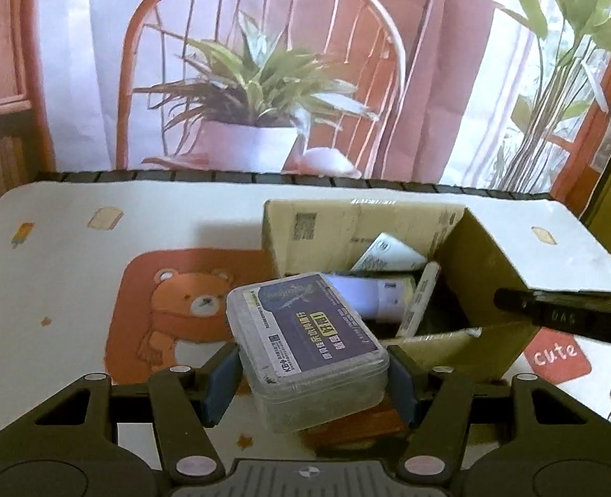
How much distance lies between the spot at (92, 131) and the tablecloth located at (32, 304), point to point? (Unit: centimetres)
roughly 29.8cm
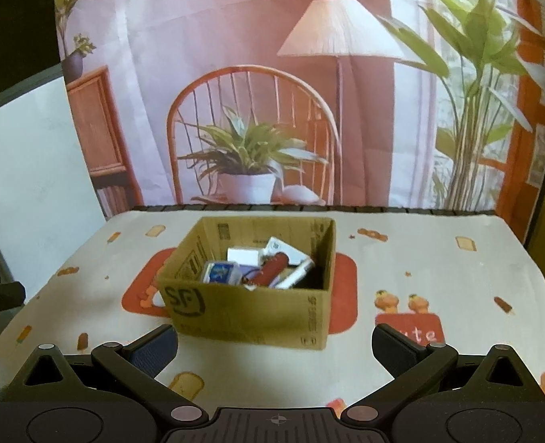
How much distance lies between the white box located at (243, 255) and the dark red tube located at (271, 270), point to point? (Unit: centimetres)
roughly 5.6cm
